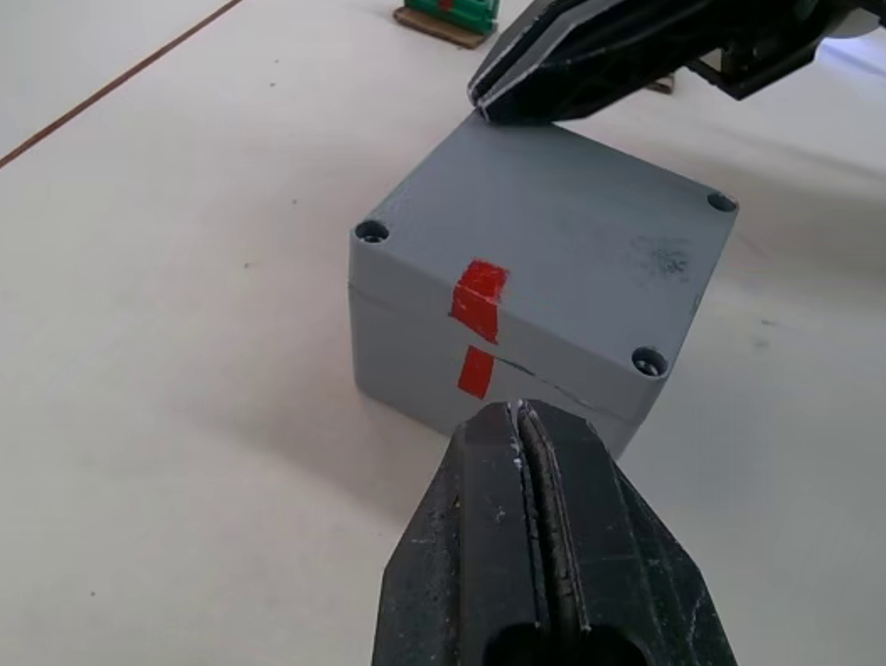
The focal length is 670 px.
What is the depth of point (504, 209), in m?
0.160
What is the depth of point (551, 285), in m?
0.146
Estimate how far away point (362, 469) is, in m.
0.177
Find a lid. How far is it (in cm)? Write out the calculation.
Location: (560, 245)
Edges: (401, 185), (694, 312)
Apparent size = √((694 − 401)² + (312 − 185)²) = 319 px
True size ≈ 7.4 cm
Depth = focal length × true size ÷ apparent size = 670 × 7.4 ÷ 319 = 15.5 cm
